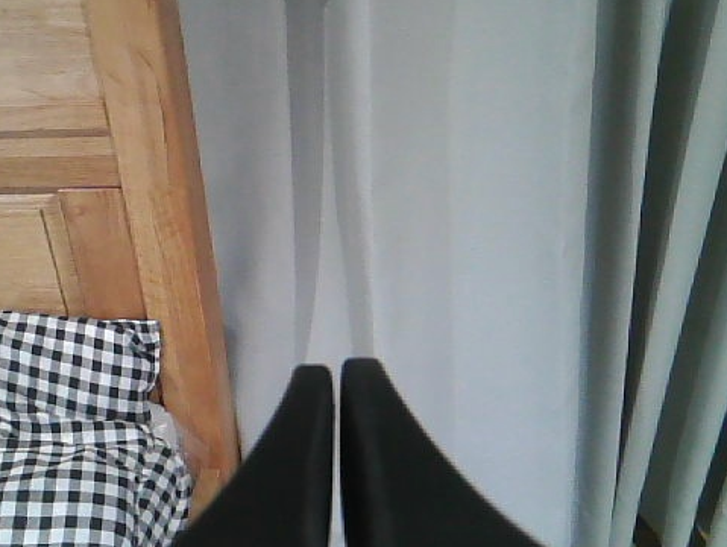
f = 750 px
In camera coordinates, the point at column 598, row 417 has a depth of 104.3 cm.
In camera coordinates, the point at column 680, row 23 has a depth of 82.2 cm.
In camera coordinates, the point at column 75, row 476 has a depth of 64.6 cm.
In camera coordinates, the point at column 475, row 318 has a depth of 85.0 cm.
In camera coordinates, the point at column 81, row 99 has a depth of 66.2 cm.
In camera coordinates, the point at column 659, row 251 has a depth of 92.8 cm.
